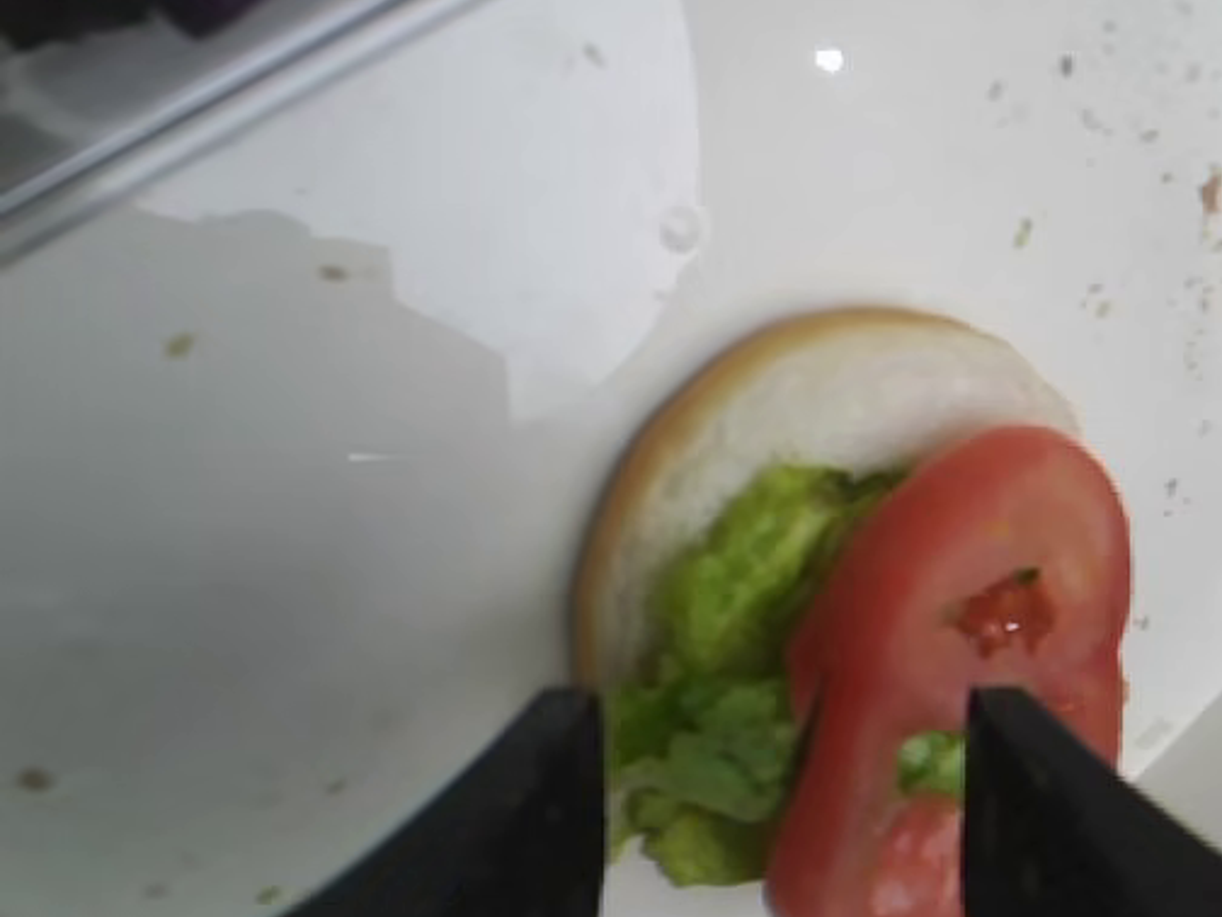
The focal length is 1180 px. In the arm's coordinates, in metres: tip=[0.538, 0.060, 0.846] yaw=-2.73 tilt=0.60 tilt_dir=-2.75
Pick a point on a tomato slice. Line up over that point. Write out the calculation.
Tomato slice: at (988, 573)
Where the gripper would land: (561, 585)
Gap right in the image ≈ 0.049 m
Gap up in the image ≈ 0.000 m
Image right, in the arm's axes = (cos(yaw), sin(yaw)) = (cos(-2.73), sin(-2.73)) = (-0.916, -0.400)
Image up, in the arm's axes = (-sin(yaw), cos(yaw)) = (0.400, -0.916)
Move = gap right · image right + gap up · image up = 0.049 · (-0.916, -0.400) + 0.000 · (0.400, -0.916) = (-0.045, -0.020) m
Goal = tip + move = (0.538, 0.060) + (-0.045, -0.020) = (0.493, 0.040) m
Distance to move = √((-0.045)² + (-0.020)²) = 0.049 m
Lined up before moving (within 0.02 m)? 0.049 ≥ 0.02, so no
